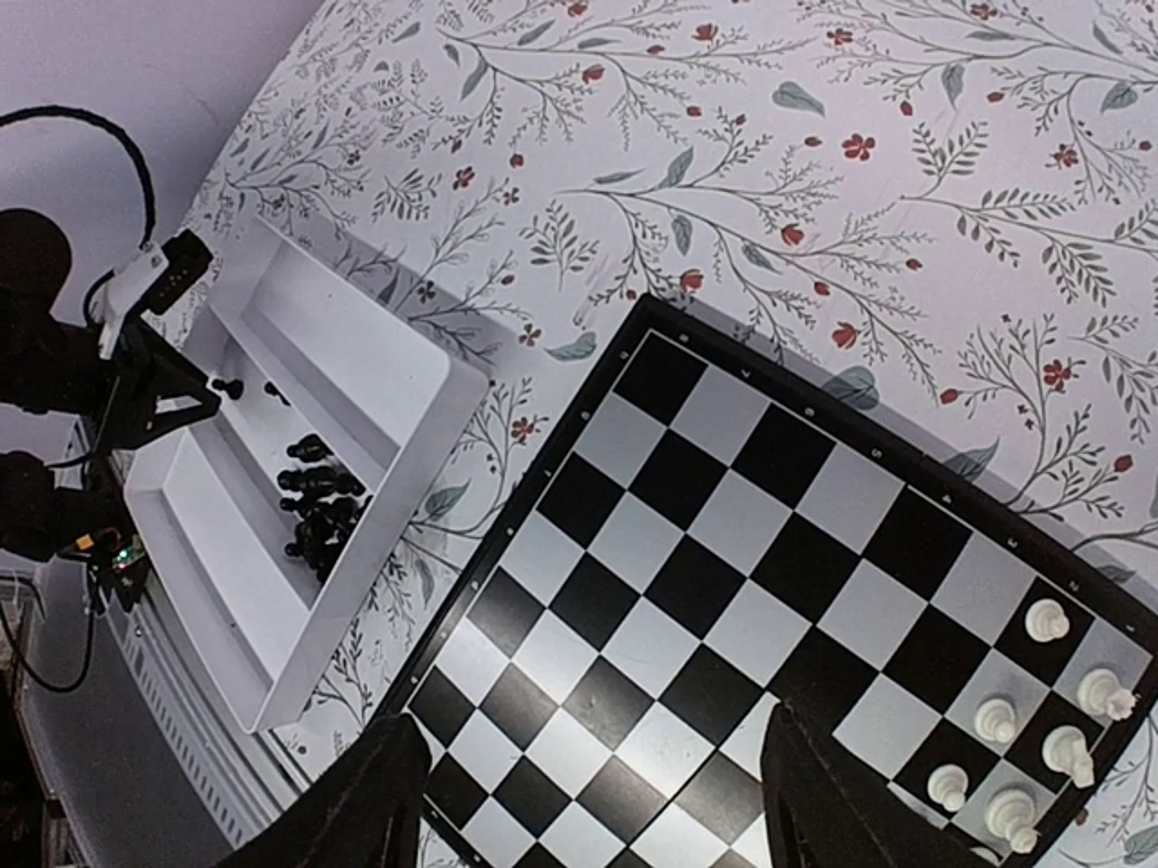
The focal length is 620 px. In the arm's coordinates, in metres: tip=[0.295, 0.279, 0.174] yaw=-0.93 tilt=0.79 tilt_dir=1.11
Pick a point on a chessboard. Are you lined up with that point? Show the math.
Chessboard: at (717, 547)
Spot straight below the gripper: (750, 646)
Error right in the image ≈ -0.012 m
Error up in the image ≈ 0.040 m
Image right, in the arm's axes = (cos(yaw), sin(yaw)) = (cos(-0.93), sin(-0.93)) = (0.598, -0.802)
Image up, in the arm's axes = (-sin(yaw), cos(yaw)) = (0.802, 0.598)
Move = error right × image right + error up × image up = -0.012 × (0.598, -0.802) + 0.040 × (0.802, 0.598) = (0.025, 0.034) m
Target = tip + move = (0.295, 0.279) + (0.025, 0.034) = (0.320, 0.313) m
Length of the move = √(0.025² + 0.034²) = 0.042 m
Lined up (within 0.02 m)? 0.042 ≥ 0.02, so no
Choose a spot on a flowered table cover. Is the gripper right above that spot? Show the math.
Flowered table cover: at (907, 188)
Spot straight below the gripper: (750, 646)
Error right in the image ≈ 0.093 m
Error up in the image ≈ 0.194 m
Image right, in the arm's axes = (cos(yaw), sin(yaw)) = (cos(-0.93), sin(-0.93)) = (0.598, -0.802)
Image up, in the arm's axes = (-sin(yaw), cos(yaw)) = (0.802, 0.598)
Move = error right × image right + error up × image up = 0.093 × (0.598, -0.802) + 0.194 × (0.802, 0.598) = (0.211, 0.041) m
Target = tip + move = (0.295, 0.279) + (0.211, 0.041) = (0.506, 0.320) m
Length of the move = √(0.211² + 0.041²) = 0.215 m
Lined up (within 0.02 m)? 0.215 ≥ 0.02, so no
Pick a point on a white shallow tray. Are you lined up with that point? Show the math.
White shallow tray: at (364, 384)
Spot straight below the gripper: (750, 646)
Error right in the image ≈ -0.221 m
Error up in the image ≈ 0.146 m
Image right, in the arm's axes = (cos(yaw), sin(yaw)) = (cos(-0.93), sin(-0.93)) = (0.598, -0.802)
Image up, in the arm's axes = (-sin(yaw), cos(yaw)) = (0.802, 0.598)
Move = error right × image right + error up × image up = -0.221 × (0.598, -0.802) + 0.146 × (0.802, 0.598) = (-0.015, 0.265) m
Target = tip + move = (0.295, 0.279) + (-0.015, 0.265) = (0.280, 0.544) m
Length of the move = √((-0.015)² + 0.265²) = 0.265 m
Lined up (within 0.02 m)? 0.265 ≥ 0.02, so no
